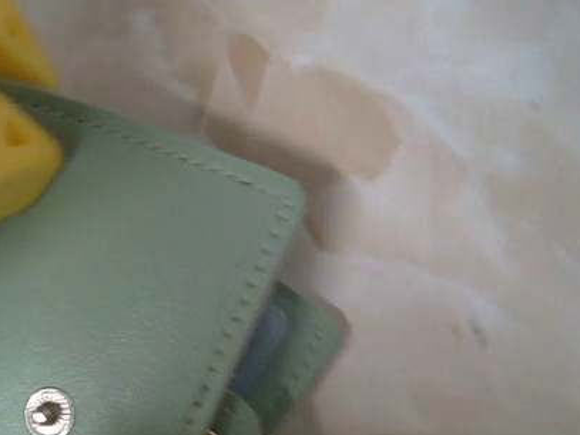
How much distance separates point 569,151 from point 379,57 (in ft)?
0.120

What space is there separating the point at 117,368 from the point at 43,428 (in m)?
0.017

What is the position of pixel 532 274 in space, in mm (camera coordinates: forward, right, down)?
(99, 41, 10)

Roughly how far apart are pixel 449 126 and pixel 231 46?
0.044m

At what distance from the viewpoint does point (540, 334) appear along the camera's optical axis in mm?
97

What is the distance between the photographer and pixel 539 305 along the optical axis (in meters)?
0.098

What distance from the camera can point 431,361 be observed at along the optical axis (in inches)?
3.88

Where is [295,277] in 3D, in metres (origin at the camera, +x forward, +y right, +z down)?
(0.104, 0.001, 0.011)

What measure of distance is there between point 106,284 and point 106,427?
0.078 feet

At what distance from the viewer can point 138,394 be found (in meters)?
0.088

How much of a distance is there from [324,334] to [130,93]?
0.062 meters

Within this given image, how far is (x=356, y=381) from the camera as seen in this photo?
0.100 m

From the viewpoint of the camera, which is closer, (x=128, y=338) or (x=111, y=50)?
(x=128, y=338)

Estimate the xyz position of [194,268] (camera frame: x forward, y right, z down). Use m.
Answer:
(0.093, -0.016, 0.009)

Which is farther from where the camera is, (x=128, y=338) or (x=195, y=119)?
(x=195, y=119)

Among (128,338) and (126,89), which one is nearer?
(128,338)

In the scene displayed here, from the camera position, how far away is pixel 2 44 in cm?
9.2

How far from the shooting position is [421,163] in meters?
0.105

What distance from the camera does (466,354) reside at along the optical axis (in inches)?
3.87

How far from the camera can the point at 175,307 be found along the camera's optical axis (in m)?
0.091

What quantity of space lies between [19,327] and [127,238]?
2.5 cm
